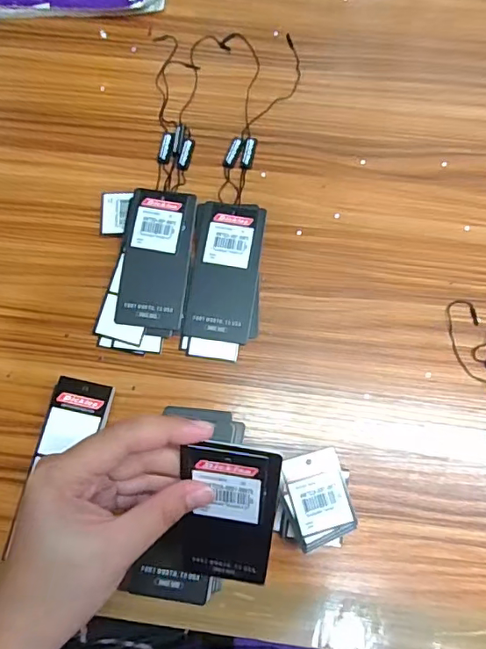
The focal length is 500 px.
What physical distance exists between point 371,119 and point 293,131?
0.223 feet

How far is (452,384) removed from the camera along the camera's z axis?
0.36m

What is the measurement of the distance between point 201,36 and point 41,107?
15.4 cm

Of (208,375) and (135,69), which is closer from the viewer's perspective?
(208,375)

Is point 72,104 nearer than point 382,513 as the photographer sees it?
No

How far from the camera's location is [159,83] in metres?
0.44

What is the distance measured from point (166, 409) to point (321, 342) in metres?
0.12

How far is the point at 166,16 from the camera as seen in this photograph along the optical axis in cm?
46.4

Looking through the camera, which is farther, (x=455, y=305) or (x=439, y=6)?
(x=439, y=6)

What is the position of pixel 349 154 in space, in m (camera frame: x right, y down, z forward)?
(0.089, -0.141, 0.418)

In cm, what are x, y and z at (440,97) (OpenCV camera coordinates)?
(17.1, -19.5, 43.1)

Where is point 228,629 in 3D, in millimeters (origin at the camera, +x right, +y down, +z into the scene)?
(-9, 201, 330)

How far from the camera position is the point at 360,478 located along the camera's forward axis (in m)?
0.35

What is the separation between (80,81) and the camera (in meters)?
0.45

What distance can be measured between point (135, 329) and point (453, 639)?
0.983 ft

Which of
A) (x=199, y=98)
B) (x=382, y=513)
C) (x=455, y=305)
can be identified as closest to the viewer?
(x=382, y=513)

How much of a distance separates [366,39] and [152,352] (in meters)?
0.34

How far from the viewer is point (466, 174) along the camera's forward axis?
40.4cm

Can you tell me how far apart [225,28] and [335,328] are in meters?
0.29

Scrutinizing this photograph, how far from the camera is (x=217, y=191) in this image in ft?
1.33

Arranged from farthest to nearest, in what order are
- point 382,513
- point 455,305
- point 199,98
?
1. point 199,98
2. point 455,305
3. point 382,513

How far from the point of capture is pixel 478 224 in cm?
39.0

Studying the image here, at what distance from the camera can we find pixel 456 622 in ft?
1.04
